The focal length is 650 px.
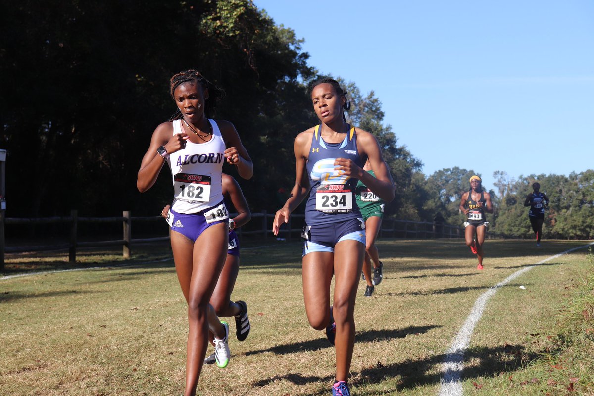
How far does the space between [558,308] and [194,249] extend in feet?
16.9

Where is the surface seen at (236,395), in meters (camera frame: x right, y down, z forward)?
(-0.43, 1.39, 4.54)

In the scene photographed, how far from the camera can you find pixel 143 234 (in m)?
33.6

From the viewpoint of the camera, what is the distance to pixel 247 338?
6551 millimetres

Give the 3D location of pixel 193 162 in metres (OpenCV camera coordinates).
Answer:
(-0.72, -0.25, 4.48)

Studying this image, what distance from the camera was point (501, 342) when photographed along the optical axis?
603cm

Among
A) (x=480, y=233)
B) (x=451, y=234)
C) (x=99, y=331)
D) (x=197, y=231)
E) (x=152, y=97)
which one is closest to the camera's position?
(x=197, y=231)

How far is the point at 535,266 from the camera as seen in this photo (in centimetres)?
1420

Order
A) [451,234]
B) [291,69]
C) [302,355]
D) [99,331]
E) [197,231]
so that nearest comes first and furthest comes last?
[197,231], [302,355], [99,331], [291,69], [451,234]

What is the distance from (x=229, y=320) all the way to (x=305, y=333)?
68.5 inches

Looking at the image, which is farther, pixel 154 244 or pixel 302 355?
pixel 154 244

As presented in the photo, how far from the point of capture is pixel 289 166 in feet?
139

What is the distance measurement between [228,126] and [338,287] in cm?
146

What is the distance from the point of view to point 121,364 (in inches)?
215

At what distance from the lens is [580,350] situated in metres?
5.23

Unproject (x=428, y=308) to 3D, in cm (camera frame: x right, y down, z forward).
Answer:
(168, 141, 822)

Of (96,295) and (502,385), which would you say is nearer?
(502,385)

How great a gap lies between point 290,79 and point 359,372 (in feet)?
96.3

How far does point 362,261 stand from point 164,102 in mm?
20338

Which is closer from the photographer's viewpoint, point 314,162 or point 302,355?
point 314,162

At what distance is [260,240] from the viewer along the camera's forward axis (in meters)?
29.9

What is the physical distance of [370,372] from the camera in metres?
5.07

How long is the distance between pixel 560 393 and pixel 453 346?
71.1 inches
